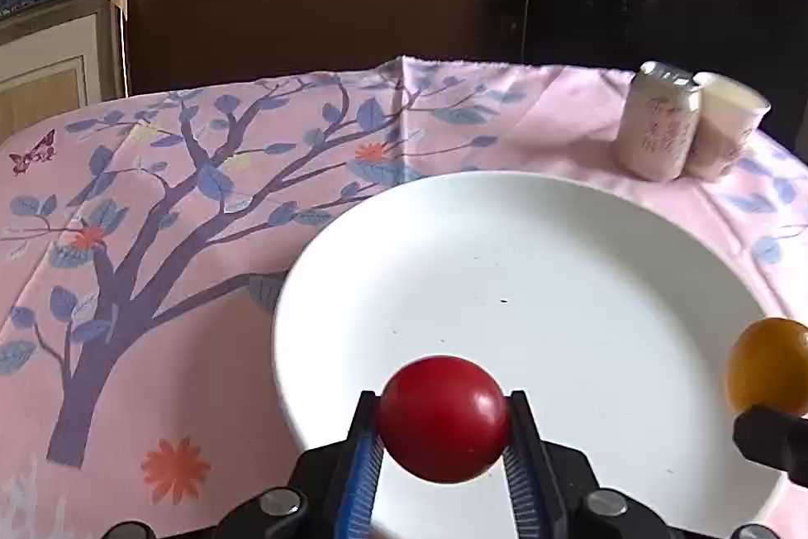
Of the white paper cup or the red tomato at pixel (440, 407), which would a right-moving sweep hit last?

The white paper cup

To slip past the white plate at pixel (592, 307) without contact, should the gripper travel along the right or left part of the frame?

Left

Suppose the white paper cup gets bumped leftward in the photo. Does that move it toward the centre?

Yes

Scanning the image column by column from left to right, which do you reach first, the round yellow tomato at pixel (776, 359) or the red tomato at pixel (440, 407)?

The red tomato

First claim: the white paper cup is not nearer the camera than the red tomato at pixel (440, 407). Second claim: the red tomato at pixel (440, 407) is not nearer the camera than the white paper cup. Which is mistaken, the first claim or the second claim?

The second claim

